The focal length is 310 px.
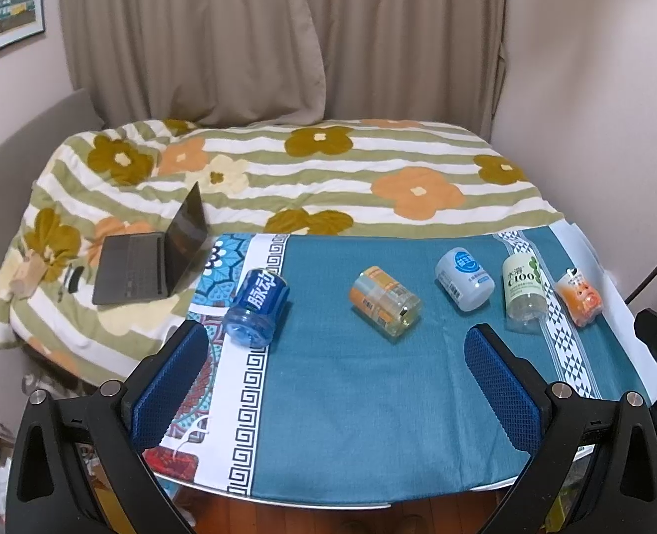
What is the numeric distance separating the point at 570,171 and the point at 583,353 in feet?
2.843

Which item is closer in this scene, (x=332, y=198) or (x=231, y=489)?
(x=231, y=489)

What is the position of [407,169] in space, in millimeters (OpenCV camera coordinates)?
(271, -329, 987)

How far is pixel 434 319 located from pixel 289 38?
4.019 ft

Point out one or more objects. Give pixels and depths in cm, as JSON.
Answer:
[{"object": "small peach cup", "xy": [580, 297], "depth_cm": 34.5}, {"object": "table", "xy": [439, 434], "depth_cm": 29.4}]

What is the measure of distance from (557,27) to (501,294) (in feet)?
3.724

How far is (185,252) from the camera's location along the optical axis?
0.749 meters

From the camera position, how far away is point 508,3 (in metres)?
0.834

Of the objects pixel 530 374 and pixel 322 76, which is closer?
pixel 530 374

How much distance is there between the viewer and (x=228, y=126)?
1371 millimetres

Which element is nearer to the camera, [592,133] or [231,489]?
[231,489]

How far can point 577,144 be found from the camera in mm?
766

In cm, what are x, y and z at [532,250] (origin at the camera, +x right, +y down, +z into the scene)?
(37.8, -2.2, 48.1)

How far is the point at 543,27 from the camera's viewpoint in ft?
2.311

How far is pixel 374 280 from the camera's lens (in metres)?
0.377

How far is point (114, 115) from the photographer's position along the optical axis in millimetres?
1163

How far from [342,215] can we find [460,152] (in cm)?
62.5

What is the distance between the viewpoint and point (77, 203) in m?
0.775
